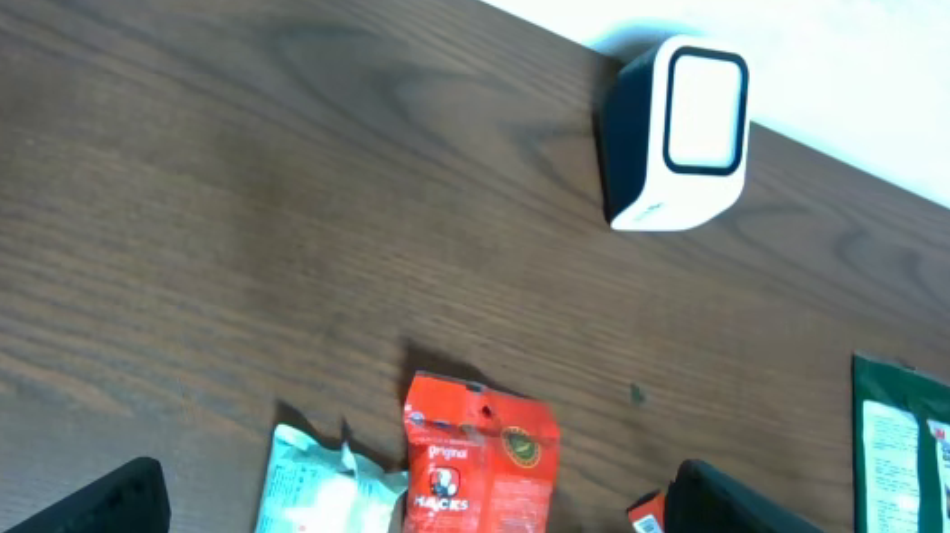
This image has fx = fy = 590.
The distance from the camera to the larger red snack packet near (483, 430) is 0.354 m.
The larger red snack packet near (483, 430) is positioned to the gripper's right.
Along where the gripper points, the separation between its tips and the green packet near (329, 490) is 0.165 m.
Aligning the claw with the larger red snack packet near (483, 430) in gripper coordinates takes 0.043 m to the right and 0.163 m down.
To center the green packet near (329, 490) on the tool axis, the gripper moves 0.045 m to the left and 0.168 m down.
